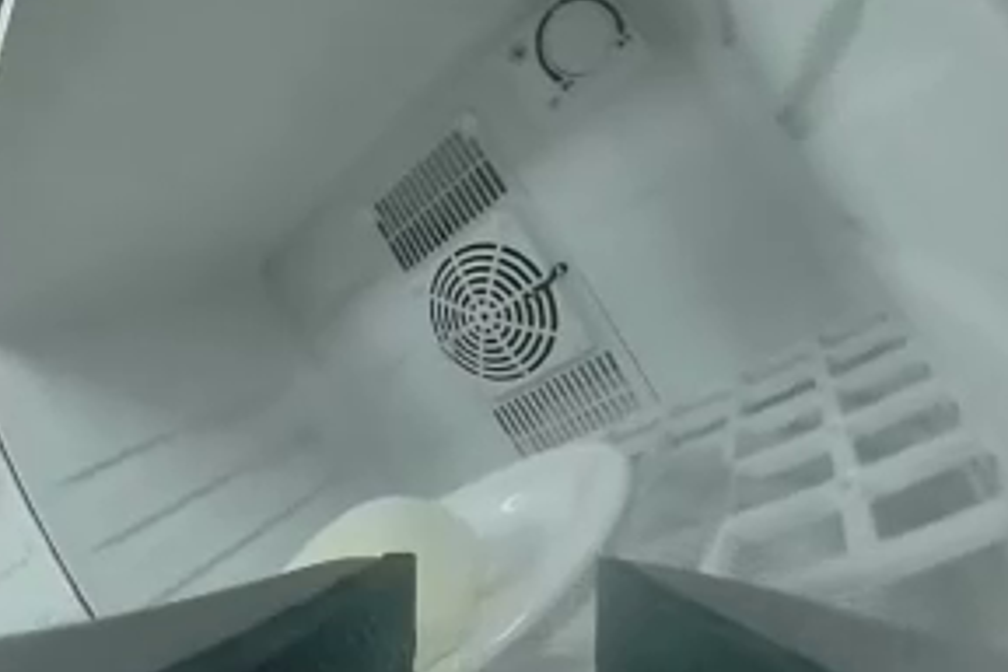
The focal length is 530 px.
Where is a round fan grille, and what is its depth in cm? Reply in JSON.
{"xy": [495, 309], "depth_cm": 28.9}
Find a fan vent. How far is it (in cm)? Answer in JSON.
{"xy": [456, 183], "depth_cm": 29.2}
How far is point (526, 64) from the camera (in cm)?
25.7
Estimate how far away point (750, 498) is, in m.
0.132
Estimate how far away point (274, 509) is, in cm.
31.4
